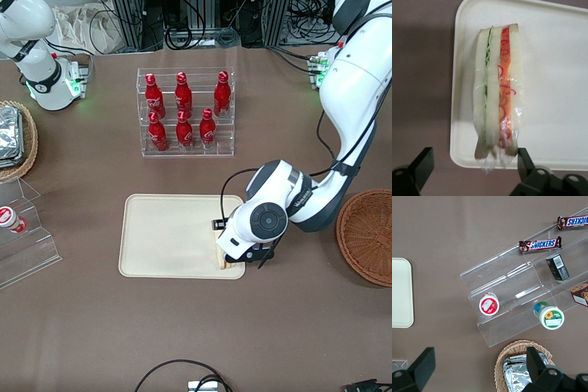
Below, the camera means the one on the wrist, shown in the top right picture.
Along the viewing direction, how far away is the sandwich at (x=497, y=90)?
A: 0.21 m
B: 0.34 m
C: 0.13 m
C

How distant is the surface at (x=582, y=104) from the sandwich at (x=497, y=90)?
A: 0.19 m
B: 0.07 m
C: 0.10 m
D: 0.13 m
A

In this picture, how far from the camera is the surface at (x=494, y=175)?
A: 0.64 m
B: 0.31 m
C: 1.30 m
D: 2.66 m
B

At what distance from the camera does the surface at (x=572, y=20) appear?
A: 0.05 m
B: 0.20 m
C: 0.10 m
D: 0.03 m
B

